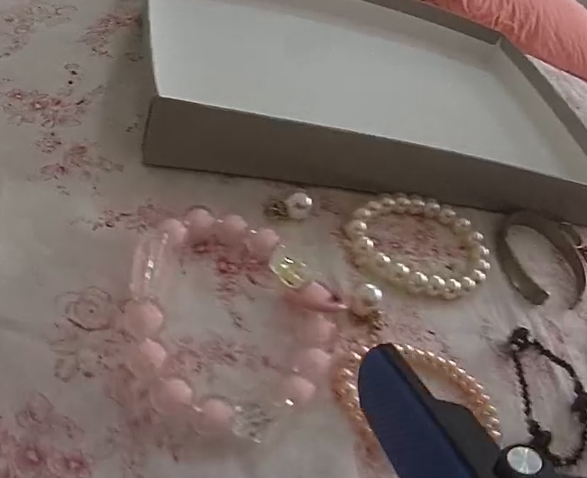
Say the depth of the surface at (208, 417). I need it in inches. Around 5.7 in.
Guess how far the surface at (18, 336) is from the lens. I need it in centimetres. Around 14.3 cm.
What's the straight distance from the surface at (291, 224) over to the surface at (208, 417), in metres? Around 0.097 m.
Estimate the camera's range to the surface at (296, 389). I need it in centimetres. Around 16.9 cm.
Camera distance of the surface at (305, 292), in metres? Around 0.190 m.
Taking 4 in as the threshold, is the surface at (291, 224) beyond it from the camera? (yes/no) Yes.
